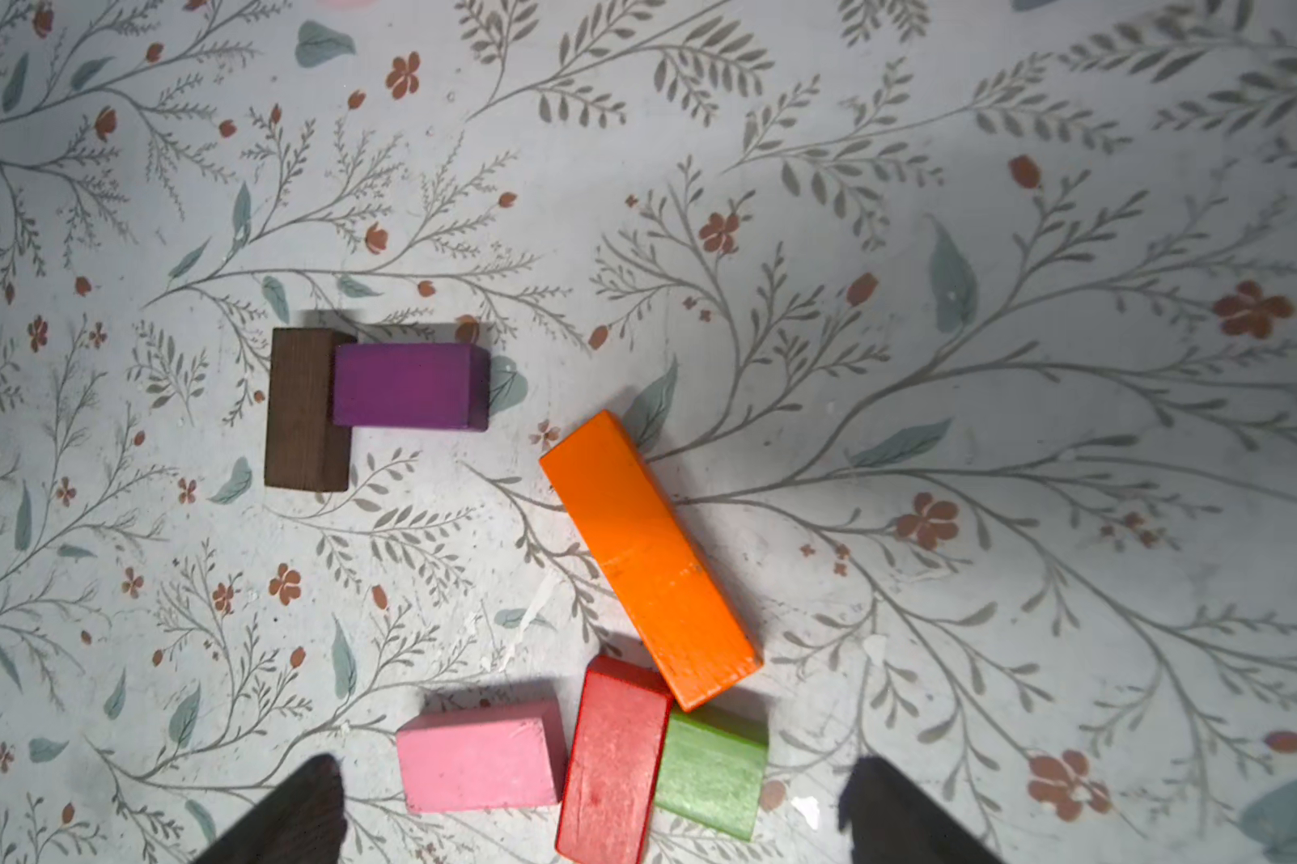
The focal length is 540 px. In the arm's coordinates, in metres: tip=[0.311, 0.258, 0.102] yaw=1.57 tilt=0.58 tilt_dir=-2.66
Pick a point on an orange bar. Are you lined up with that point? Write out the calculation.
Orange bar: at (645, 554)
Going straight down, the gripper lands at: (679, 662)
Gap right in the picture ≈ -0.011 m
Gap up in the picture ≈ 0.031 m
Picture right, in the arm's axes = (cos(yaw), sin(yaw)) = (cos(1.57), sin(1.57)) = (0.001, 1.000)
Picture up, in the arm's axes = (-sin(yaw), cos(yaw)) = (-1.000, 0.001)
Move = gap right × picture right + gap up × picture up = -0.011 × (0.001, 1.000) + 0.031 × (-1.000, 0.001) = (-0.031, -0.011) m
Goal = tip + move = (0.311, 0.258) + (-0.031, -0.011) = (0.280, 0.247) m
Length of the move = √((-0.031)² + (-0.011)²) = 0.033 m
Lined up (within 0.02 m)? 0.033 ≥ 0.02, so no
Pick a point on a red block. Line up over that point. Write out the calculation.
Red block: at (623, 713)
Going straight down, the gripper lands at: (679, 662)
Gap right in the picture ≈ -0.018 m
Gap up in the picture ≈ -0.017 m
Picture right, in the arm's axes = (cos(yaw), sin(yaw)) = (cos(1.57), sin(1.57)) = (0.001, 1.000)
Picture up, in the arm's axes = (-sin(yaw), cos(yaw)) = (-1.000, 0.001)
Move = gap right × picture right + gap up × picture up = -0.018 × (0.001, 1.000) + (-0.017) × (-1.000, 0.001) = (0.017, -0.018) m
Goal = tip + move = (0.311, 0.258) + (0.017, -0.018) = (0.328, 0.240) m
Length of the move = √(0.017² + (-0.018)²) = 0.025 m
Lined up to begin with (within 0.02 m)? 0.025 ≥ 0.02, so no
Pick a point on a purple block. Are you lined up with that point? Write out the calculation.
Purple block: at (402, 386)
Going straight down, the gripper lands at: (679, 662)
Gap right in the picture ≈ -0.101 m
Gap up in the picture ≈ 0.086 m
Picture right, in the arm's axes = (cos(yaw), sin(yaw)) = (cos(1.57), sin(1.57)) = (0.001, 1.000)
Picture up, in the arm's axes = (-sin(yaw), cos(yaw)) = (-1.000, 0.001)
Move = gap right × picture right + gap up × picture up = -0.101 × (0.001, 1.000) + 0.086 × (-1.000, 0.001) = (-0.086, -0.101) m
Goal = tip + move = (0.311, 0.258) + (-0.086, -0.101) = (0.225, 0.157) m
Length of the move = √((-0.086)² + (-0.101)²) = 0.133 m
Lined up (within 0.02 m)? 0.133 ≥ 0.02, so no
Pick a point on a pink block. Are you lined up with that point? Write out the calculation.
Pink block: at (483, 756)
Going straight down, the gripper lands at: (679, 662)
Gap right in the picture ≈ -0.069 m
Gap up in the picture ≈ -0.036 m
Picture right, in the arm's axes = (cos(yaw), sin(yaw)) = (cos(1.57), sin(1.57)) = (0.001, 1.000)
Picture up, in the arm's axes = (-sin(yaw), cos(yaw)) = (-1.000, 0.001)
Move = gap right × picture right + gap up × picture up = -0.069 × (0.001, 1.000) + (-0.036) × (-1.000, 0.001) = (0.036, -0.069) m
Goal = tip + move = (0.311, 0.258) + (0.036, -0.069) = (0.347, 0.189) m
Length of the move = √(0.036² + (-0.069)²) = 0.078 m
Lined up (within 0.02 m)? 0.078 ≥ 0.02, so no
